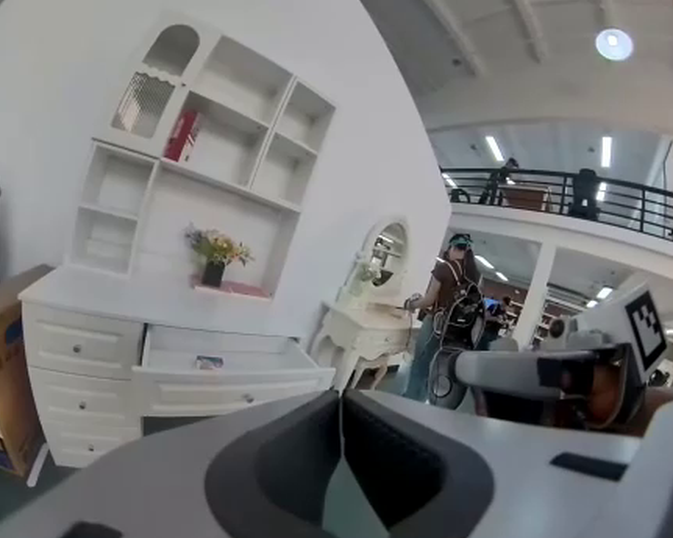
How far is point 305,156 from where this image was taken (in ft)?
4.092

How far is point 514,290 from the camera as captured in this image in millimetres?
5000

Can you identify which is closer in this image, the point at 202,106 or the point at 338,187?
the point at 202,106

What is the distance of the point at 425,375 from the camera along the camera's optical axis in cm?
156.0

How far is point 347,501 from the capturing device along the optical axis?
2.572ft

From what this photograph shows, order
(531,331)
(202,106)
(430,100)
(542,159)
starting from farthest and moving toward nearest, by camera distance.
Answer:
(430,100) > (542,159) > (531,331) > (202,106)

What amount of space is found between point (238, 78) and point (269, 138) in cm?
47.0

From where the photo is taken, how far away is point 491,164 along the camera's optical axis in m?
4.758

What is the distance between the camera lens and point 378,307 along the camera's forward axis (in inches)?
77.02

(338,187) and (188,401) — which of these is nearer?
(188,401)

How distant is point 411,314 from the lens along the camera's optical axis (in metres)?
2.052

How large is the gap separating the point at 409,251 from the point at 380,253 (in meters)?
0.343

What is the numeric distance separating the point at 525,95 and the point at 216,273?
18.976ft

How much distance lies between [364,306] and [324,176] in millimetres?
1002

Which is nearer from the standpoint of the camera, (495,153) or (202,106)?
(202,106)

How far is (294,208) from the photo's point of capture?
3.874 ft

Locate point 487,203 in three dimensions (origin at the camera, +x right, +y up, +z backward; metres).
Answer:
(3.049, 1.363, -4.208)

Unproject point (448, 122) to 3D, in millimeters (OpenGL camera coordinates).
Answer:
(2382, 3186, -4345)

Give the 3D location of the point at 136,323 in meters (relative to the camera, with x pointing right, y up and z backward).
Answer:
(-0.604, -0.157, -0.577)

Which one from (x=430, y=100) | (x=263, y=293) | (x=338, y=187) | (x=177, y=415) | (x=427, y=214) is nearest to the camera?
(x=177, y=415)

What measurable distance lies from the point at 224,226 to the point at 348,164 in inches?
37.11

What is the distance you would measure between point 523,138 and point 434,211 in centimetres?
395.4

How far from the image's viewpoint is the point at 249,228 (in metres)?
1.302
